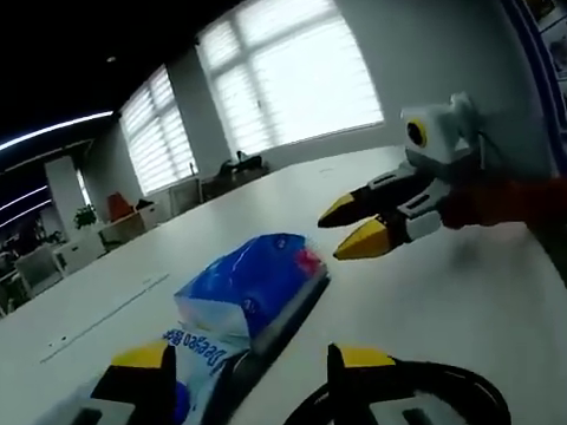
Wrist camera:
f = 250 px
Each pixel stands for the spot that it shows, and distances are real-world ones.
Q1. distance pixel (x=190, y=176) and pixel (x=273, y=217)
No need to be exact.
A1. 294 centimetres

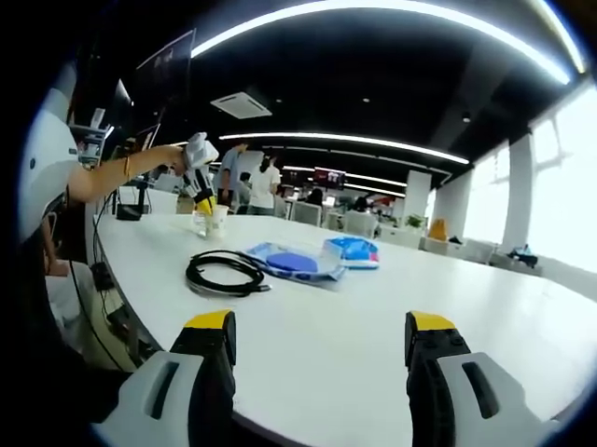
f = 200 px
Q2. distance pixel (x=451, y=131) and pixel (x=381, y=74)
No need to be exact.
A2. 180 centimetres

